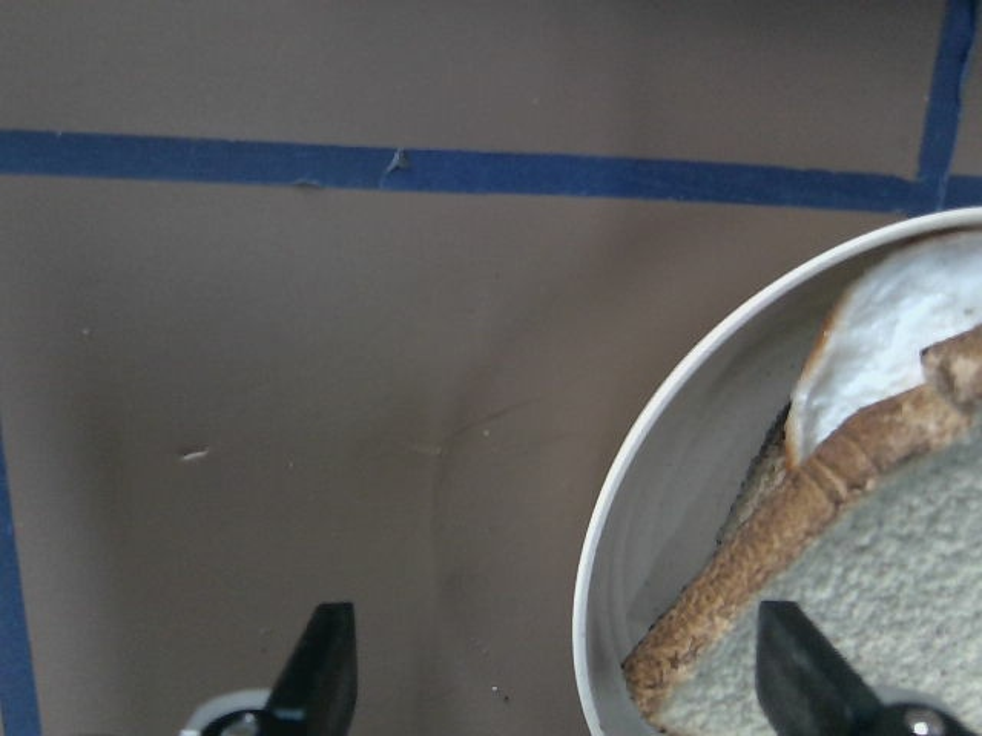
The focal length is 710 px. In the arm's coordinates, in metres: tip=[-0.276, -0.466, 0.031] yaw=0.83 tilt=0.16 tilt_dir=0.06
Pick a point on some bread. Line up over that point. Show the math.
Bread: at (881, 566)
Spot straight below the gripper: (523, 543)
Offset right in the image ≈ 0.078 m
Offset up in the image ≈ 0.009 m, after correcting for the viewing angle (in raw pixels, the point is below the landing spot)
Image right, in the arm's axes = (cos(yaw), sin(yaw)) = (cos(0.83), sin(0.83)) = (0.675, 0.738)
Image up, in the arm's axes = (-sin(yaw), cos(yaw)) = (-0.738, 0.675)
Move = offset right * image right + offset up * image up = 0.078 * (0.675, 0.738) + 0.009 * (-0.738, 0.675) = (0.046, 0.064) m
Target = tip + move = (-0.276, -0.466) + (0.046, 0.064) = (-0.230, -0.402) m
Length of the move = sqrt(0.046^2 + 0.064^2) = 0.079 m
Lined up to begin with (within 0.02 m)? 0.079 >= 0.02, so no
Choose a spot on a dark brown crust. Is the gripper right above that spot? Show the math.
Dark brown crust: at (918, 420)
Spot straight below the gripper: (523, 543)
Offset right in the image ≈ 0.078 m
Offset up in the image ≈ 0.045 m
Image right, in the arm's axes = (cos(yaw), sin(yaw)) = (cos(0.83), sin(0.83)) = (0.675, 0.738)
Image up, in the arm's axes = (-sin(yaw), cos(yaw)) = (-0.738, 0.675)
Move = offset right * image right + offset up * image up = 0.078 * (0.675, 0.738) + 0.045 * (-0.738, 0.675) = (0.019, 0.088) m
Target = tip + move = (-0.276, -0.466) + (0.019, 0.088) = (-0.257, -0.378) m
Length of the move = sqrt(0.019^2 + 0.088^2) = 0.090 m
Lined up (within 0.02 m)? 0.090 >= 0.02, so no
